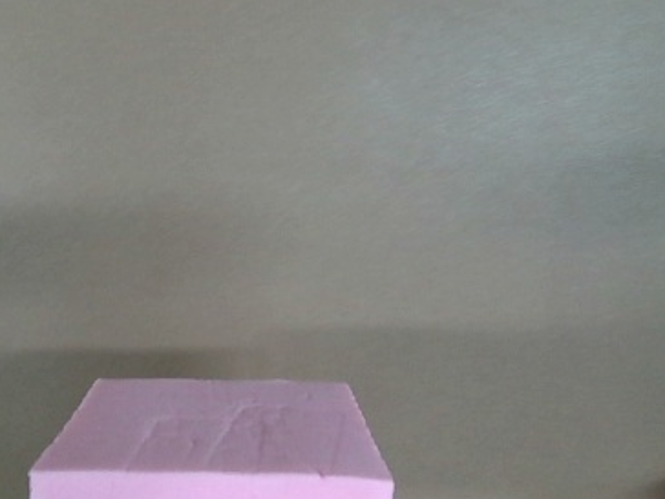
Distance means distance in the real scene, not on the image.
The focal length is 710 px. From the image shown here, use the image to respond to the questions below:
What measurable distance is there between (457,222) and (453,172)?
18 mm

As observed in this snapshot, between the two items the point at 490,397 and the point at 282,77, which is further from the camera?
the point at 490,397

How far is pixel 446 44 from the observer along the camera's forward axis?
9.85 inches

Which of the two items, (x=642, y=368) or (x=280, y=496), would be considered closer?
(x=280, y=496)

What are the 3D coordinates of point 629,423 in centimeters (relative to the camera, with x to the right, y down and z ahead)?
(11.1, 6.5, 27.4)

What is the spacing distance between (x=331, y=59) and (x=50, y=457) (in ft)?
0.555

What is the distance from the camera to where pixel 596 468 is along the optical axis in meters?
0.275

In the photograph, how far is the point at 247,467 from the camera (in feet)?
0.394

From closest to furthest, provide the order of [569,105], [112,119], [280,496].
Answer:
[280,496]
[112,119]
[569,105]

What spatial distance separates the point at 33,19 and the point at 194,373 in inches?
5.28

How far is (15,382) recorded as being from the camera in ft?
0.791

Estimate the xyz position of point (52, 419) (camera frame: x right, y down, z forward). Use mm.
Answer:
(-101, 61, 244)

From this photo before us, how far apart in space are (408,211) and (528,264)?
0.048 meters

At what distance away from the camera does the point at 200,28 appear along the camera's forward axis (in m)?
0.238

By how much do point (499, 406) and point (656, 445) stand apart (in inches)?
2.51

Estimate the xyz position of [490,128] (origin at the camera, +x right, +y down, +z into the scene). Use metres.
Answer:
(0.055, -0.042, 0.255)

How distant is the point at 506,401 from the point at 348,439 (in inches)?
5.71

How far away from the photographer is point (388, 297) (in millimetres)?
257

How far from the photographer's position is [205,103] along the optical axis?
241mm

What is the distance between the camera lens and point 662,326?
27.2 cm

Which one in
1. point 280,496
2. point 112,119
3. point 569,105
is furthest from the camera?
point 569,105

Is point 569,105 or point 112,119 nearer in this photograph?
point 112,119

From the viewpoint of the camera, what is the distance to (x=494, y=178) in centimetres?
25.7
